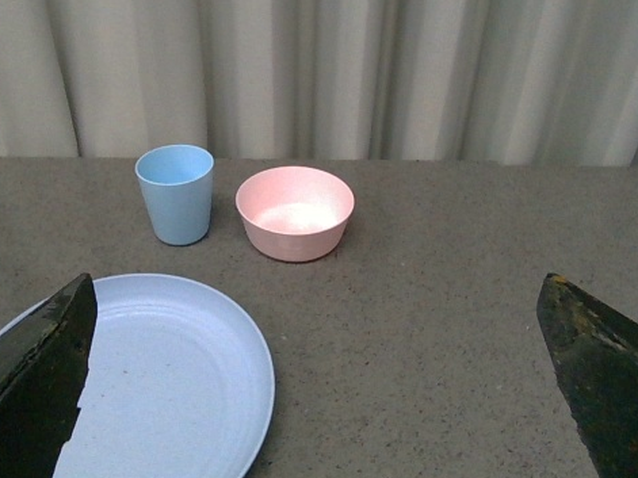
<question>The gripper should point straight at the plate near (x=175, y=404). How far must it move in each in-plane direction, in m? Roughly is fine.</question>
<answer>0.07 m left and 0.27 m down</answer>
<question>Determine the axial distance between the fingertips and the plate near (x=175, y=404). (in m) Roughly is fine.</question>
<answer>Approx. 0.17 m</answer>
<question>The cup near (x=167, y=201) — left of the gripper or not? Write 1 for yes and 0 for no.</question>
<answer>1</answer>
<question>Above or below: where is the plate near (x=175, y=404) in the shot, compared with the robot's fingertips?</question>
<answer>Below</answer>
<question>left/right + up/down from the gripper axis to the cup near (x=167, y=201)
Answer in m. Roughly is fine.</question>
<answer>0.10 m left and 0.22 m down</answer>
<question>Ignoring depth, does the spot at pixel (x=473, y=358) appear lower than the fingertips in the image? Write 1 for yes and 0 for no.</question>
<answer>1</answer>
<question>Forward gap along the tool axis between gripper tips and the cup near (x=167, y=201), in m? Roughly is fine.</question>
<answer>Approx. 0.35 m</answer>
